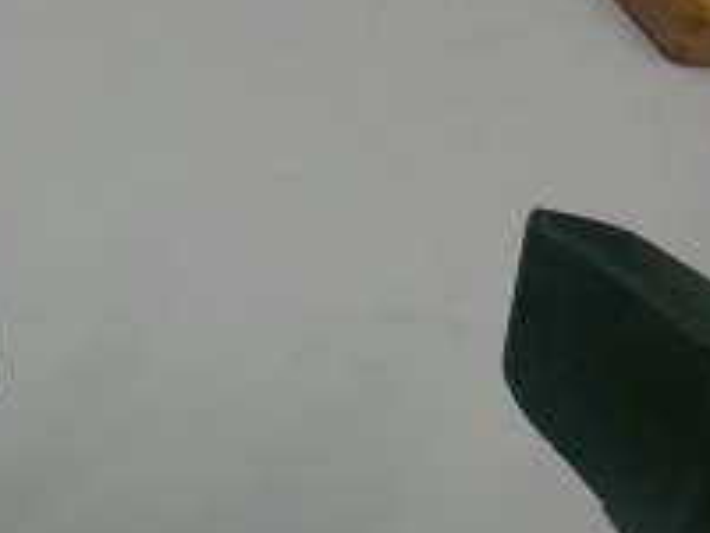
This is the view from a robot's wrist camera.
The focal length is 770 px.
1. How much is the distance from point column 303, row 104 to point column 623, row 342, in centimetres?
21.5
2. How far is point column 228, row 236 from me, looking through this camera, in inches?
9.0
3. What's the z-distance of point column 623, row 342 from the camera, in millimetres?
90
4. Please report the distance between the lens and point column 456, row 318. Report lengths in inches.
8.8
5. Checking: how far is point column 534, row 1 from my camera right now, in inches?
15.1
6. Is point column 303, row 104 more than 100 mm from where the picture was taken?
Yes
